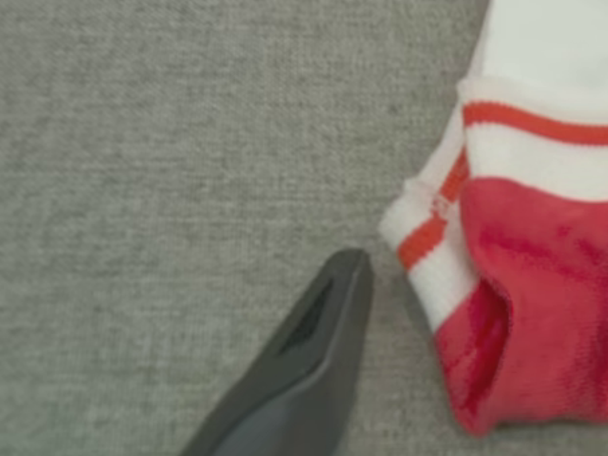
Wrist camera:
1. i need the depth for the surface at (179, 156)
4.5 in
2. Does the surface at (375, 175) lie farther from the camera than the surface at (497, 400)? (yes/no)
yes
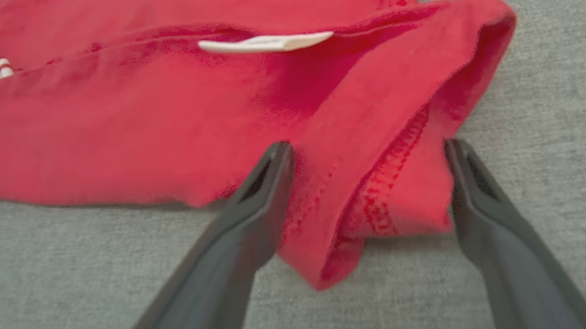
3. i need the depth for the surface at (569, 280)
2.4 in
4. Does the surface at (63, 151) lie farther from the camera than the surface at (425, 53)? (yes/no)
yes
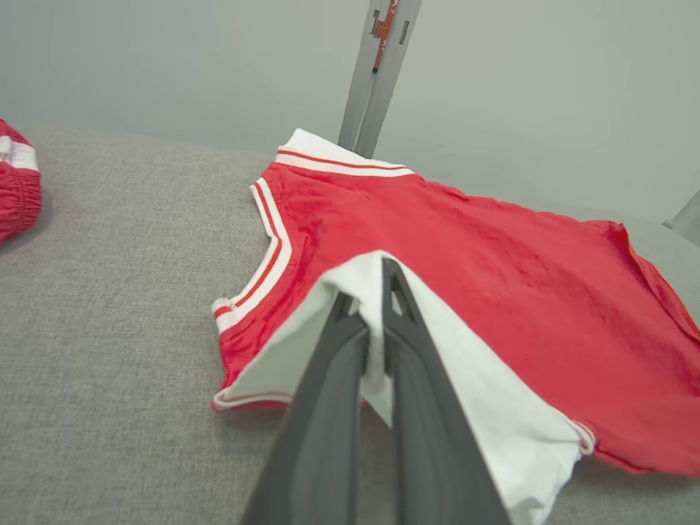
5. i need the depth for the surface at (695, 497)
7.8 in
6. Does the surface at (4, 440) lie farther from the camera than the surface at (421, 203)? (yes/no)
no
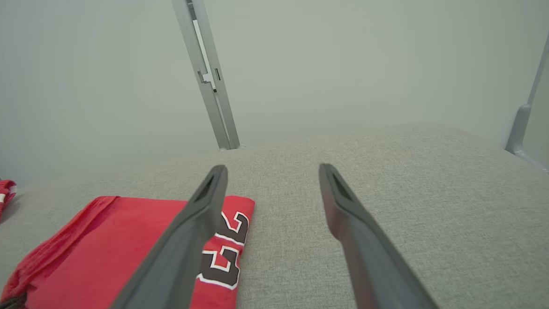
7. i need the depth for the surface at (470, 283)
7.4 in
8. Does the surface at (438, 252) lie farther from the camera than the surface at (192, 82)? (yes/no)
no
